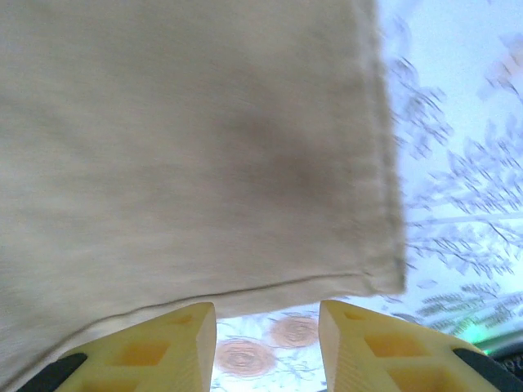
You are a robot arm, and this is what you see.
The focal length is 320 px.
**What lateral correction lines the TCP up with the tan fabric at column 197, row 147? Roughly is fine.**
That's 0.03 m left.

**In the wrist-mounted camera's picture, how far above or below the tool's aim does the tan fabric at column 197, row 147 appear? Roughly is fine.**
Just 0.04 m up.

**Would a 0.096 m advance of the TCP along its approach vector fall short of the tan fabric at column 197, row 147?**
no

